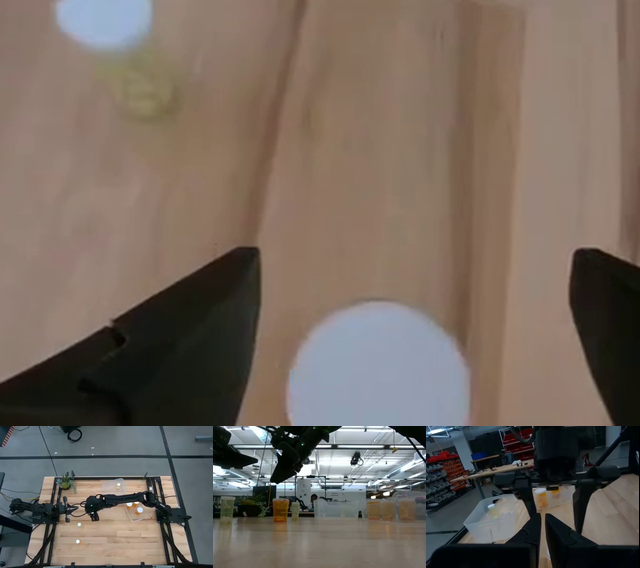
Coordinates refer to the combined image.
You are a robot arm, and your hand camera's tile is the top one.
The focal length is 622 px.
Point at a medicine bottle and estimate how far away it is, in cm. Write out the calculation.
Location: (378, 394)
Endpoints: (286, 400), (469, 400)
Span in pixels = 469 - 286 = 183 px
True span ≈ 4.4 cm
Distance = focal length × true span / span in pixels = 622 × 4.4 / 183 = 15.0 cm
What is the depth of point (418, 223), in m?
0.233
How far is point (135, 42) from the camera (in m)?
0.177
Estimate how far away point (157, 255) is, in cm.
21.6
